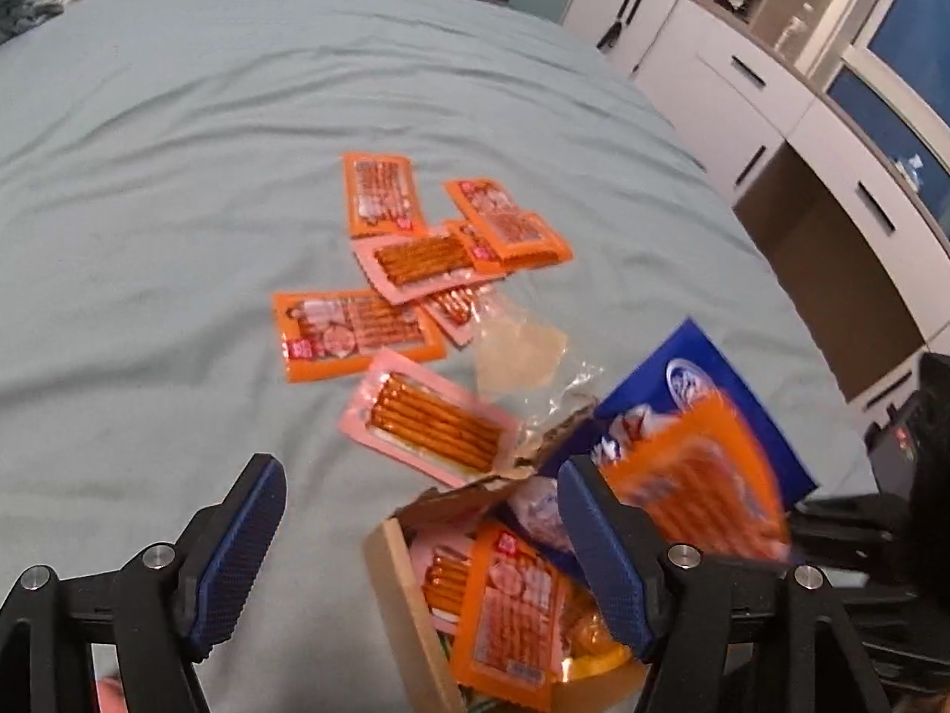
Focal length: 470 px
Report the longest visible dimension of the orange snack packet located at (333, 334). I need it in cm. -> 10.4 centimeters
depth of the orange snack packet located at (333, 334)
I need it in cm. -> 30.5 centimeters
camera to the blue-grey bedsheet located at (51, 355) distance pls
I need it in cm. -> 23.6 centimeters
